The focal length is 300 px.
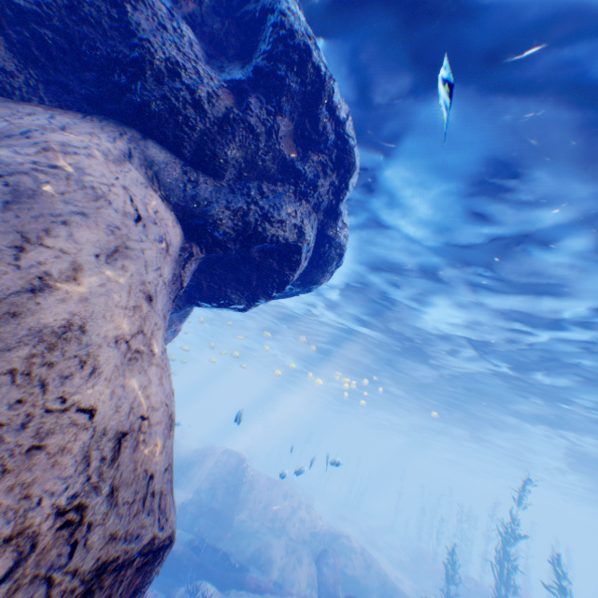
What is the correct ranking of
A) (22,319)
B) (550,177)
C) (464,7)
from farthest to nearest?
(550,177)
(464,7)
(22,319)

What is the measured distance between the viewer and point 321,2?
5.23 meters

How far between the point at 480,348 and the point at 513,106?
10761mm

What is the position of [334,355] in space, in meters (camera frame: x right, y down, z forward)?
(2.85, 4.48, 23.70)

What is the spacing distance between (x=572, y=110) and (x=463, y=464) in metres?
56.7

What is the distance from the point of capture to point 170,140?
160 inches

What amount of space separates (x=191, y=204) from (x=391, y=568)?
27.3 meters

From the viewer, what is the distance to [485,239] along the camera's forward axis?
823 centimetres

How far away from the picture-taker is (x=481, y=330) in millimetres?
12195

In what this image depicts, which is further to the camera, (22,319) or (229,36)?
(229,36)

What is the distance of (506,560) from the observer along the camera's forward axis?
13.1 metres

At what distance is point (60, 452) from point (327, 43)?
7.31 meters

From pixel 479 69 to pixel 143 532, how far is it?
306 inches

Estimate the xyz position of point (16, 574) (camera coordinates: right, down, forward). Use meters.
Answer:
(-1.52, 1.48, 1.61)

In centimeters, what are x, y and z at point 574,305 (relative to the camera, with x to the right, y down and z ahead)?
(828, 18, 900)

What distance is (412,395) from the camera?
81.5ft

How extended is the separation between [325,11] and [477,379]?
57.9 ft

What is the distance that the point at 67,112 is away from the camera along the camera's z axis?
12.5 ft

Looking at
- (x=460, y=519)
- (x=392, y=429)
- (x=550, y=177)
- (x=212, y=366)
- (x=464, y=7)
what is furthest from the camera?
(x=212, y=366)

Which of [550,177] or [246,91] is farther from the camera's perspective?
[550,177]

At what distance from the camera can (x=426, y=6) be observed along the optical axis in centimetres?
476

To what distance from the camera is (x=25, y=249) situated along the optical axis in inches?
86.3

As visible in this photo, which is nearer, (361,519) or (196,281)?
(196,281)
